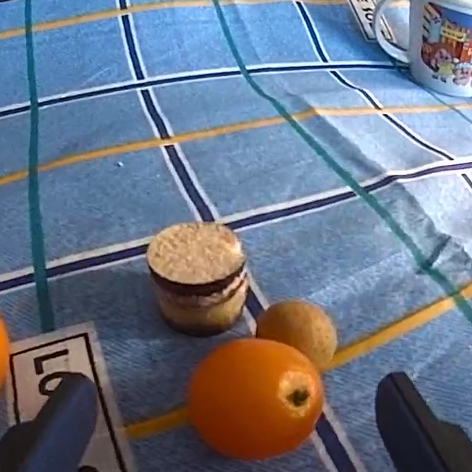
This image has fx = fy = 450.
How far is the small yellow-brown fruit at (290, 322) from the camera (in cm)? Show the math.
Actual span ≈ 2.6 cm
Edges: (266, 308), (336, 349)
Span in pixels = √((336 - 266)² + (349 - 308)²) = 81 px
Distance from the camera = focal length × actual span / span in pixels = 450 × 2.6 / 81 = 14.4 cm
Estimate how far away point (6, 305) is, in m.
0.16
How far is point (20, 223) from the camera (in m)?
0.20
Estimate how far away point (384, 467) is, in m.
0.13
